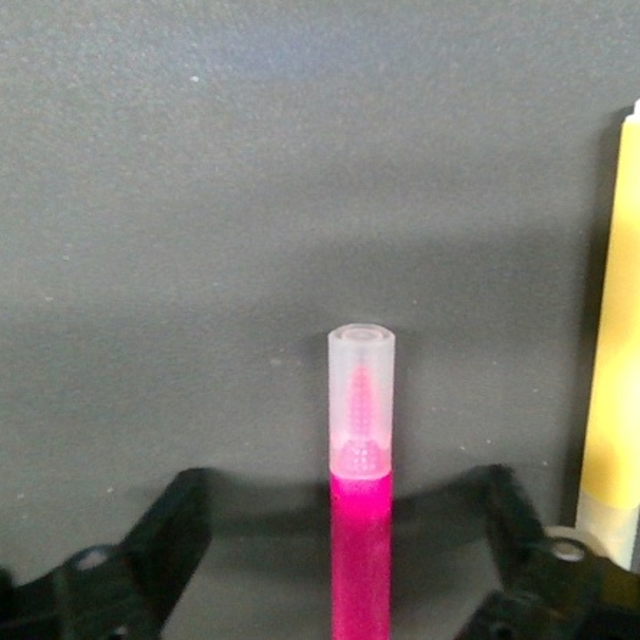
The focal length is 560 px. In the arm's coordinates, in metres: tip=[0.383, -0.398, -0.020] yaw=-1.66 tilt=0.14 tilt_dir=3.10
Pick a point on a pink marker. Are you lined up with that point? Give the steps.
Pink marker: pixel (359, 502)
Going straight down, the gripper lands at: (348, 512)
Gap right in the picture ≈ 0.004 m
Gap up in the picture ≈ 0.018 m
Picture right, in the arm's axes = (cos(yaw), sin(yaw)) = (cos(-1.66), sin(-1.66)) = (-0.089, -0.996)
Picture up, in the arm's axes = (-sin(yaw), cos(yaw)) = (0.996, -0.089)
Move = gap right × picture right + gap up × picture up = 0.004 × (-0.089, -0.996) + 0.018 × (0.996, -0.089) = (0.018, -0.006) m
Target = tip + move = (0.383, -0.398) + (0.018, -0.006) = (0.401, -0.404) m
Length of the move = √(0.018² + (-0.006)²) = 0.019 m
Lined up (within 0.02 m)? 0.019 < 0.02, so yes
